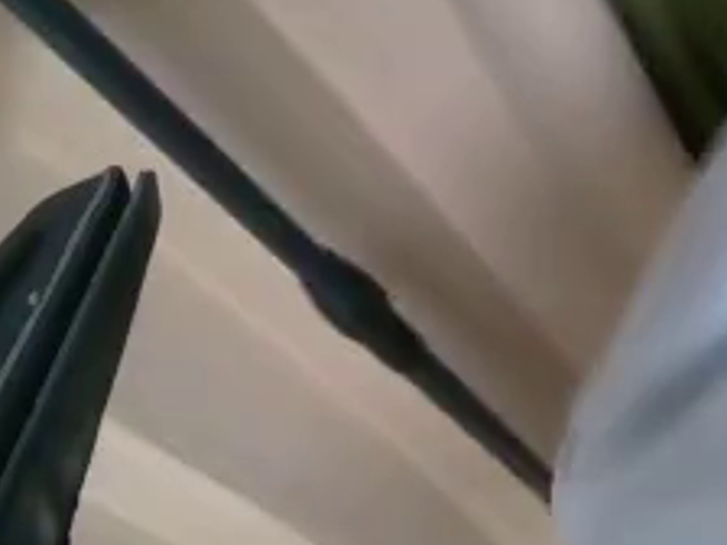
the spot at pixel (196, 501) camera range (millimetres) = 881
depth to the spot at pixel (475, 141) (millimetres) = 806
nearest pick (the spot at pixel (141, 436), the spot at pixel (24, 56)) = spot at pixel (24, 56)
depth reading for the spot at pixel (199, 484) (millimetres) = 844
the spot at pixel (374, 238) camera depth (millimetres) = 803
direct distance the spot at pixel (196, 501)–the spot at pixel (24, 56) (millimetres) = 393
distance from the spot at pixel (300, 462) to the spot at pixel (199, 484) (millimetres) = 106
